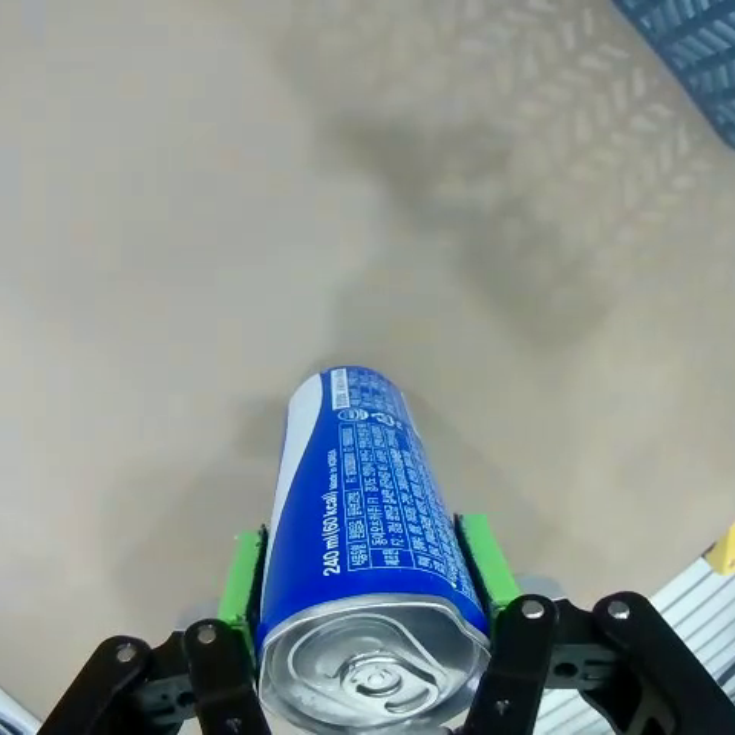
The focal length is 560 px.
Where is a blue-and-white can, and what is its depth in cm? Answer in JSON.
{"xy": [372, 620], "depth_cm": 9.4}
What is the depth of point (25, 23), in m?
0.197
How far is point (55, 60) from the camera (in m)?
0.203
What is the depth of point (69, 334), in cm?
23.7
